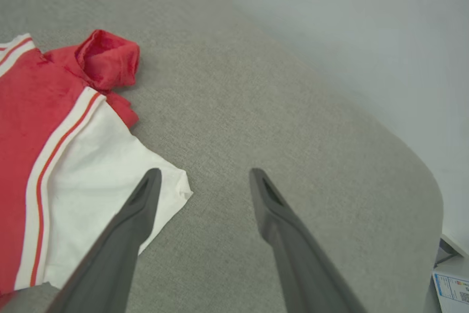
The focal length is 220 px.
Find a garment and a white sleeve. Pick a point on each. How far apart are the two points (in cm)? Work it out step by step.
Garment: pixel (31, 162), depth ≈ 17.1 cm
White sleeve: pixel (106, 160), depth ≈ 19.0 cm
Gap across the image ≈ 5.2 cm
Depth gap = 19.0 - 17.1 = 1.9 cm
Total distance = √(gap across the image² + depth gap²) = √(5.2² + 1.9²) = 5.5 cm
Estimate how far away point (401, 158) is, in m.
0.313
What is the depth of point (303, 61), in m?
0.312
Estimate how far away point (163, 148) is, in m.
0.220
